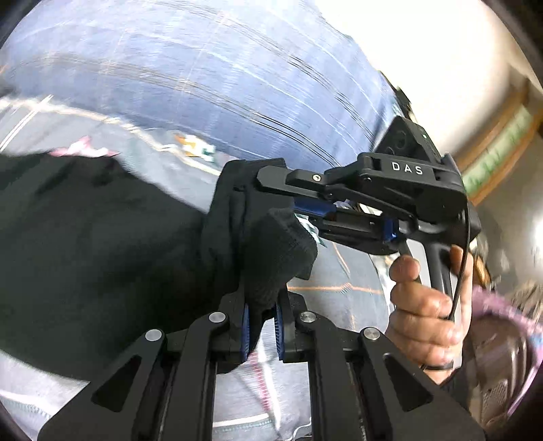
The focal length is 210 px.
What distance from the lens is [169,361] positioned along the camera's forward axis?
59mm

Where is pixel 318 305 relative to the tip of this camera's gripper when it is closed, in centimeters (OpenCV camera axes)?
(9.2, 9.8, 18.0)

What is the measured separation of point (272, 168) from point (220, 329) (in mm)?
115

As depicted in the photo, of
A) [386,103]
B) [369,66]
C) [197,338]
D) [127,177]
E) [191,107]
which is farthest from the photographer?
[386,103]

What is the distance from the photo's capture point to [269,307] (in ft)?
0.32

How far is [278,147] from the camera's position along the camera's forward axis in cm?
46.0

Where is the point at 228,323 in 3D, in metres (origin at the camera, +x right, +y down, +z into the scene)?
(-0.013, 0.040, 0.077)

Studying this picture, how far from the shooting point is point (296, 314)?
8.3 centimetres

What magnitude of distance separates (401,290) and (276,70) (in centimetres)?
43.4

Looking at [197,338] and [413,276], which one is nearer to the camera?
[197,338]

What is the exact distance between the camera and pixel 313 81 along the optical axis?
1.276ft

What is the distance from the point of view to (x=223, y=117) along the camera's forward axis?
0.37 meters

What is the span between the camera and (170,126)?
349 millimetres

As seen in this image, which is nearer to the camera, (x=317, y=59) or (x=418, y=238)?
(x=418, y=238)

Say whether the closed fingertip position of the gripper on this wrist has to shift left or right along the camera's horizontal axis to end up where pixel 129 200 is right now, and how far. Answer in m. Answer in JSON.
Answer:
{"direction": "left", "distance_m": 0.144}

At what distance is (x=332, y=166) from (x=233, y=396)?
57.0 cm

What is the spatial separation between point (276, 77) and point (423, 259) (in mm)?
413

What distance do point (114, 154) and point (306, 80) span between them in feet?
1.34

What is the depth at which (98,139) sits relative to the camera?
0.727ft

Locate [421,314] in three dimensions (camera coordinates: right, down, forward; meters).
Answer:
(0.113, 0.065, 0.106)

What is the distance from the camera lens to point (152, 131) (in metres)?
0.32

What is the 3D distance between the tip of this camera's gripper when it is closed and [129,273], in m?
0.12

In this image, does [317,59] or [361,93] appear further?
[361,93]

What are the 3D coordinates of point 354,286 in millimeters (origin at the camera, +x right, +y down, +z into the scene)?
(196, 134, 398)

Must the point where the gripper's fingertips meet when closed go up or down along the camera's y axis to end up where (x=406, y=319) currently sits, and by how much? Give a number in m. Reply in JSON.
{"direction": "down", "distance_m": 0.037}

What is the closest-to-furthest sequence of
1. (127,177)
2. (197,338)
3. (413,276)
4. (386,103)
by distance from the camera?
(197,338) → (413,276) → (127,177) → (386,103)

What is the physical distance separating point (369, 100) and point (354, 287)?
0.52 metres
